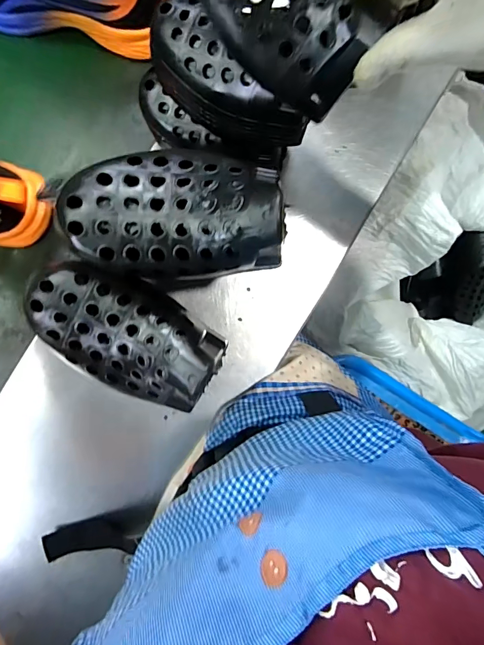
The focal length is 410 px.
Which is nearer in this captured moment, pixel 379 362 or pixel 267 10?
pixel 267 10

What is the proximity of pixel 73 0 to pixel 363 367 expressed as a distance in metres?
0.554

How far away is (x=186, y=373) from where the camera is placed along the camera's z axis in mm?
269

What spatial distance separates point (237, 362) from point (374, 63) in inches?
11.62

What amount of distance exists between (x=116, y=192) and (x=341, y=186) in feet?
0.940

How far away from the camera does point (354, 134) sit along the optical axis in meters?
0.454

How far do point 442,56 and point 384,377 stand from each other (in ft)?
1.555

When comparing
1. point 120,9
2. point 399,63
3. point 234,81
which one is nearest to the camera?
point 399,63

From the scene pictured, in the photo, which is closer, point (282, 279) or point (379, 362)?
point (282, 279)

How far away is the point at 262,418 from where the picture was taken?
408 millimetres

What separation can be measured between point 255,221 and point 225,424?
246 millimetres

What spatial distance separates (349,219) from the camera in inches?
17.68

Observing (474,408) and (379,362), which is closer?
(379,362)

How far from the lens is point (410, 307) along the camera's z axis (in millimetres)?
744

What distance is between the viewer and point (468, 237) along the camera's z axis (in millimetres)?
767

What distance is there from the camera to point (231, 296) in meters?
0.438

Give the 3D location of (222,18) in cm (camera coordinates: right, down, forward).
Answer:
(-1.2, -18.3, 24.4)

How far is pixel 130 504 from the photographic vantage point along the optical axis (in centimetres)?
43.5

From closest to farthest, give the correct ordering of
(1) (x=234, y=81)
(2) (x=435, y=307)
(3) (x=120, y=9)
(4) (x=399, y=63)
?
(4) (x=399, y=63) → (1) (x=234, y=81) → (3) (x=120, y=9) → (2) (x=435, y=307)

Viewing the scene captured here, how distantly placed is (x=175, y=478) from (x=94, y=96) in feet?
1.407

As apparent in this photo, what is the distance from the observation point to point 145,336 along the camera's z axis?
278 millimetres

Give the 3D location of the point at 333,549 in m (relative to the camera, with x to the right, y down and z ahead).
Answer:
(0.044, 0.109, 0.194)

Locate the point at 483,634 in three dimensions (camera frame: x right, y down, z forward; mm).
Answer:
(92, 118, 154)
